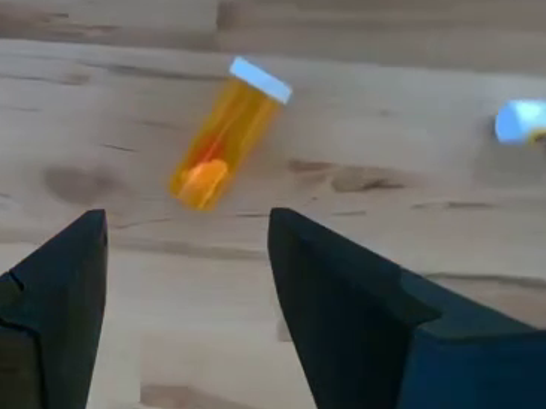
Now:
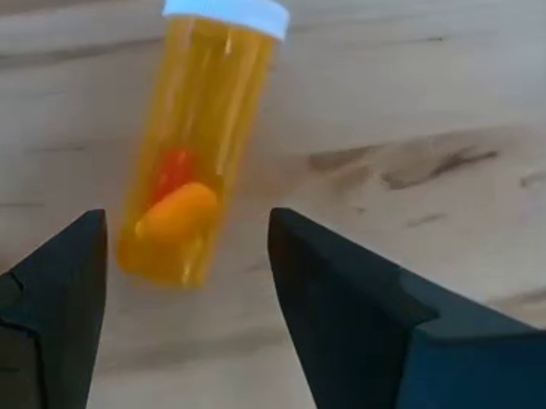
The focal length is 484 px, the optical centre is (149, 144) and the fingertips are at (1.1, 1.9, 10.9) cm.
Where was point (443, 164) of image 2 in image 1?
[369, 185]
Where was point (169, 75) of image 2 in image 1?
[220, 105]
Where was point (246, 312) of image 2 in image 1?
[233, 238]
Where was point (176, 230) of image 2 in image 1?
[202, 182]
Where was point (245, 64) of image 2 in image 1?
[259, 114]
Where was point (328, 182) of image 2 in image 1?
[298, 178]
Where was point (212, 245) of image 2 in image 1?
[218, 195]
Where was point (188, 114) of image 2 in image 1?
[225, 126]
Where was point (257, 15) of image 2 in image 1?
[274, 90]
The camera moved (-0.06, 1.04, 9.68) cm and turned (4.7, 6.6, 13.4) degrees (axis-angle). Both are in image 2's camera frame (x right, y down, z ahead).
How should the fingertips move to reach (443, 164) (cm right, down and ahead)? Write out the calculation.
Match in image 1: (369, 185)
Lens distortion: small
With the camera's turn undone = (369, 185) rotated by (-4.7, -6.6, -13.4) degrees = (314, 178)
Shift in x = 314 − 443 = -129 px
Pixels from centre = 314 − 149 = 165 px
Depth = (focal length × move right − pixels from centre × move ahead) ÷ shift = (484 × (-0.06) − 165 × 9.68) ÷ (-129) = (-29.04 − 1597.2) ÷ (-129) = -1626.24 ÷ (-129) = 12.6 cm
Right of the camera = (x − centre x) × depth ÷ focal length = (443 − 149) × 12.6 ÷ 484 = 7.7 cm
Down from the camera = (y − centre y) × depth ÷ focal length = (164 − 144) × 12.6 ÷ 484 = 0.5 cm
Offset = (right, down, depth) − fingertips = (7.7, 0.5, 12.6) − (1.1, 1.9, 10.9) = (6.6, -1.4, 1.7) cm
Between the fingers? no
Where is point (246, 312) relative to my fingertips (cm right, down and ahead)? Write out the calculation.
Match in image 1: (233, 238)
Lens distortion: small
With the camera's turn undone = (233, 238) rotated by (-4.7, -6.6, -13.4) degrees = (202, 262)
Shift in y = 262 − 312 = -50 px
Pixels from centre = 262 − 144 = 118 px
Depth = (focal length × move down − pixels from centre × move ahead) ÷ shift = (484 × 1.04 − 118 × 9.68) ÷ (-50) = (503.36 − 1142.24) ÷ (-50) = -638.88 ÷ (-50) = 12.8 cm
Right of the camera = (x − centre x) × depth ÷ focal length = (246 − 149) × 12.8 ÷ 484 = 2.6 cm
Down from the camera = (y − centre y) × depth ÷ focal length = (312 − 144) × 12.8 ÷ 484 = 4.4 cm
Offset = (right, down, depth) − fingertips = (2.6, 4.4, 12.8) − (1.1, 1.9, 10.9) = (1.5, 2.5, 1.9) cm
Between the fingers? no
